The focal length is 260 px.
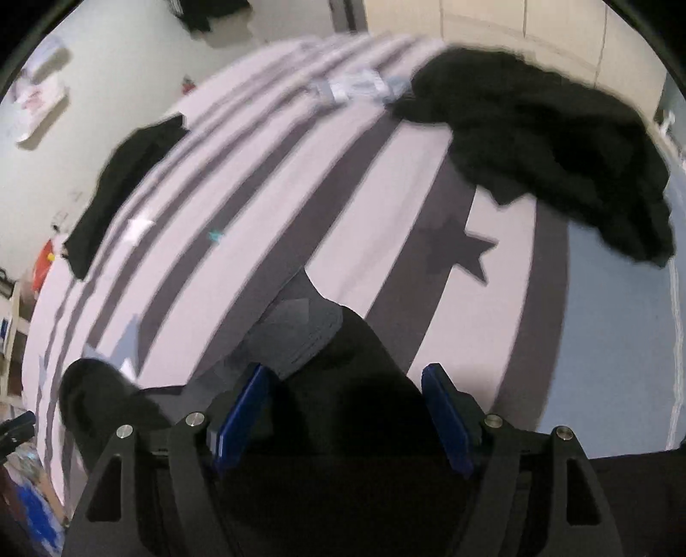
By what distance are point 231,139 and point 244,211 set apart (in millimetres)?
174

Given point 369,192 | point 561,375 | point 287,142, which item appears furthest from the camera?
point 287,142

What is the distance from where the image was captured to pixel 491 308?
161 mm

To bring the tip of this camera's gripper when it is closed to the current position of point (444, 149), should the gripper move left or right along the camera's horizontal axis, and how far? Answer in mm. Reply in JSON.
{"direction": "right", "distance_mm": 103}

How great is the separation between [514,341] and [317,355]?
0.434 ft

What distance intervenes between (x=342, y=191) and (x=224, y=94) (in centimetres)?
50.7

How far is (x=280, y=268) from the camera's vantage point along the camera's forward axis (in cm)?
20.1

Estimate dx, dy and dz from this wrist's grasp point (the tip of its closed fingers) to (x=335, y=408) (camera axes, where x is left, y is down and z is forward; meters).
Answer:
(0.004, 0.027, 0.009)

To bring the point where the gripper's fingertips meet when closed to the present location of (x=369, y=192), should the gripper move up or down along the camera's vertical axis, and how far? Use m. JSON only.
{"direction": "up", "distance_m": 0.126}

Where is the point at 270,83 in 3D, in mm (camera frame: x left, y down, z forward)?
(145, -432, 399)

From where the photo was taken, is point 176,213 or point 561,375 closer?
point 561,375

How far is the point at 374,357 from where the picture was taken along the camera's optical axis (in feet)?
0.52

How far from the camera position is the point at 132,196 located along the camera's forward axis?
325 mm

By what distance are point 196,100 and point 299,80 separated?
337 millimetres

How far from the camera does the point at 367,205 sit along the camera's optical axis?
8.38 inches

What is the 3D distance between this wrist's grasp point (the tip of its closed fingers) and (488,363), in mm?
95

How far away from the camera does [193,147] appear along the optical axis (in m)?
0.34

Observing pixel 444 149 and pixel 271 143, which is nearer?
pixel 444 149

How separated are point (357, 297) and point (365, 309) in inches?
0.41

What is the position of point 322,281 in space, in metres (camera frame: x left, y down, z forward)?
(0.014, -0.009, 0.190)

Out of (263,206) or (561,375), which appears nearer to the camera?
(561,375)

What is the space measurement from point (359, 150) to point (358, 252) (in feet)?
0.42

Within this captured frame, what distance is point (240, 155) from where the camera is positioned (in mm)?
285

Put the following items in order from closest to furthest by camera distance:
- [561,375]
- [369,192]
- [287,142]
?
[561,375]
[369,192]
[287,142]

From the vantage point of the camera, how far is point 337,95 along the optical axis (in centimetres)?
31.7

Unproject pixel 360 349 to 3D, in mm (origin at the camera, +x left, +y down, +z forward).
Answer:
(-11, 34, 161)

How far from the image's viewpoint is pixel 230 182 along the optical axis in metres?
0.26
